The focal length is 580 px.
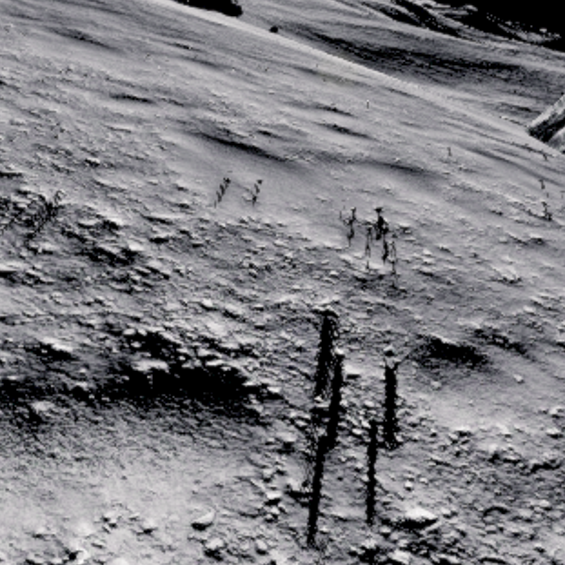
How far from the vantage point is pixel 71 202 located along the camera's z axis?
10.9 feet

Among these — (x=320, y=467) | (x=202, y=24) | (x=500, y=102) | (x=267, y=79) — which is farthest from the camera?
(x=500, y=102)

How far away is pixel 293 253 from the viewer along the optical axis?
343 cm

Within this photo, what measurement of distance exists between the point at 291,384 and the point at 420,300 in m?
1.20

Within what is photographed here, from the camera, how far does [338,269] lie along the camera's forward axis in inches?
133

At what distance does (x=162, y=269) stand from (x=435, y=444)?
1.50 m

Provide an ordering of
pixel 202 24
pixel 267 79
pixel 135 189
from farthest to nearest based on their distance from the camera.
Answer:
pixel 202 24 > pixel 267 79 > pixel 135 189

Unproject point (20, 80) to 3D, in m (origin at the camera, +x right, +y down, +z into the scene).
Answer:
(-2.37, -1.85, 5.21)

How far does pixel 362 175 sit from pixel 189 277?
2602mm

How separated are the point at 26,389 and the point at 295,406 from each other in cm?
93

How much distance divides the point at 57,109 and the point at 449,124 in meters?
6.37

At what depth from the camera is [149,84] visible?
6254 millimetres

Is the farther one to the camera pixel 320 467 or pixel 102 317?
pixel 102 317

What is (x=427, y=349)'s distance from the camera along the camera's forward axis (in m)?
2.88

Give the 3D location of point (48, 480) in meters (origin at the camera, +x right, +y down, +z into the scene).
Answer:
(-0.64, 0.53, 1.77)

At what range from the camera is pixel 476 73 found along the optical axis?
62.0m

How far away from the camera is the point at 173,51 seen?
845cm

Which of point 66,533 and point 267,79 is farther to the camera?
point 267,79

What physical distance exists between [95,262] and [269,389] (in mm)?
1110

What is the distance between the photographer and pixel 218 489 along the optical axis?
188 cm

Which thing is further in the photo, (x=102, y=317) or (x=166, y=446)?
(x=102, y=317)

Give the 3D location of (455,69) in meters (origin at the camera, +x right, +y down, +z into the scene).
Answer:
(19.65, -24.17, 61.95)

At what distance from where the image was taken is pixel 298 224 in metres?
3.81
